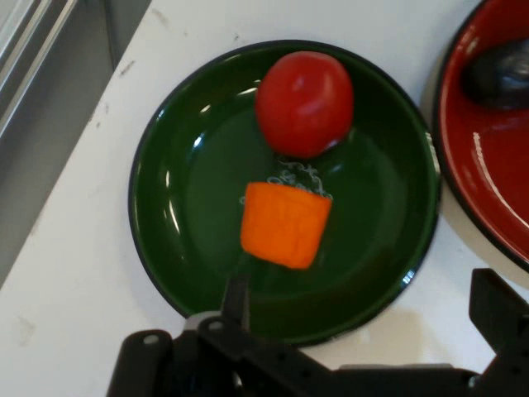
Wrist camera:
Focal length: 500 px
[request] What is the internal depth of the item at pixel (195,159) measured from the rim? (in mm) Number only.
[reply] 31
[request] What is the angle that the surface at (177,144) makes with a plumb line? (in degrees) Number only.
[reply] 57
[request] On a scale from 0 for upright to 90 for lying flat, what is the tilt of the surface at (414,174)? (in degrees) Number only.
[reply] 34
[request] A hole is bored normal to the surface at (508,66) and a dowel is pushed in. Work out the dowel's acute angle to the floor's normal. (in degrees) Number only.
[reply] 15
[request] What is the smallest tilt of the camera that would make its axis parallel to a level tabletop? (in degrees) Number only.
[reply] 72
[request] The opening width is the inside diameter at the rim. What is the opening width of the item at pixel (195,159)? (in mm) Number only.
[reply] 214
